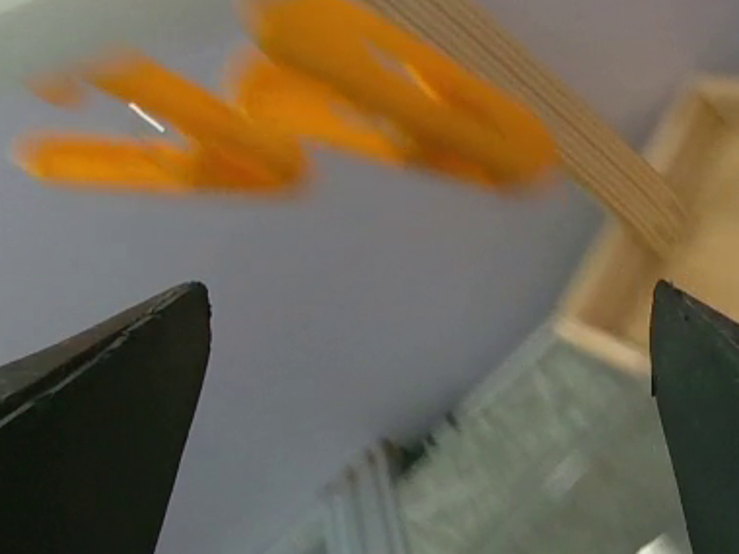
Query: Please report the distance between the lens and pixel 421,527. Answer in a sentence.
Result: It's 67.5 centimeters away.
Query: Please report the distance between the lens and pixel 131,403. Answer in a sentence.
Result: It's 12.0 centimeters away.
Query: Please report the distance between the lens and pixel 679,531. Answer in a sentence.
Result: It's 48.4 centimeters away.
Query: Please report the distance between the lens and pixel 529,354. Answer in a sentence.
Result: It's 67.3 centimeters away.
Query: Please report the distance between the lens and pixel 498,308. Answer in a sentence.
Result: It's 68.6 centimeters away.
Query: Please report the distance between the lens and pixel 321,259. Answer in a sentence.
Result: It's 62.7 centimeters away.
Query: How far is pixel 224,294 from where the picture was taken? Answer in a sentence.
Result: That's 63.2 centimeters.
